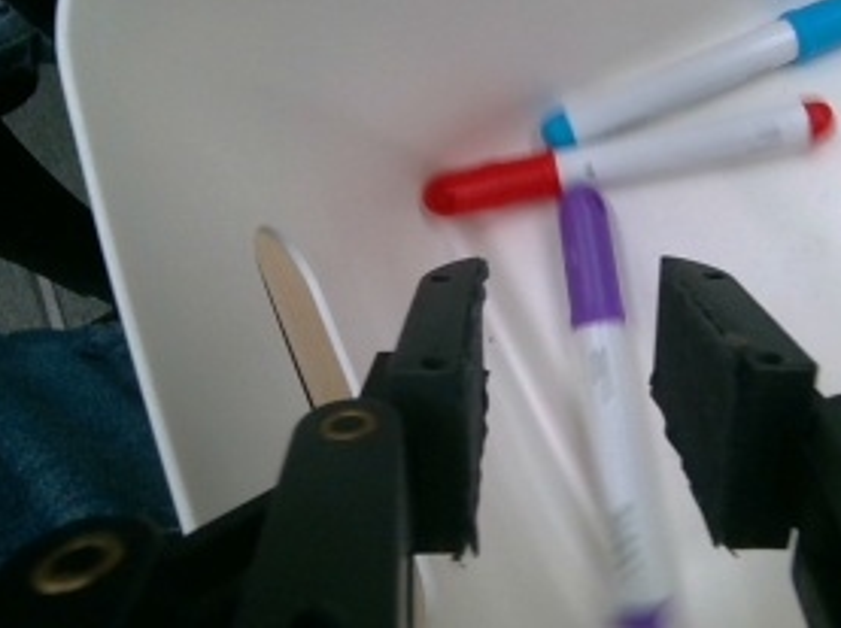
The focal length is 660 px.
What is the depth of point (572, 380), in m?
0.21
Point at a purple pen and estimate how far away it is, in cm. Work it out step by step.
Position in the image: (626, 471)
Edges: (591, 410), (639, 403)
Size in the image = √((639 - 591)² + (410 - 403)²) = 49 px
Real size ≈ 1.5 cm
Depth = focal length × real size / size in the image = 660 × 1.5 / 49 = 20.2 cm
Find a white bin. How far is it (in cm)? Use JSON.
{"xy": [320, 50], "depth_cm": 15.1}
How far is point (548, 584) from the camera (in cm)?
19.0
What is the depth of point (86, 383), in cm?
25.8
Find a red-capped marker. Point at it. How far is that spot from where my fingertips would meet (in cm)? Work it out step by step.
Where the fingertips would meet: pixel (567, 302), depth ≈ 11.2 cm
Red-capped marker: pixel (651, 153), depth ≈ 21.2 cm
Ahead = object depth - fingertip depth = 21.2 - 11.2 = 10.0 cm
Right of the fingertips ≈ 3.5 cm
Down from the fingertips ≈ -4.2 cm
Total distance = √(ahead² + right² + down²) = √(10.0² + 3.5² + (-4.2)²) = 11.4 cm
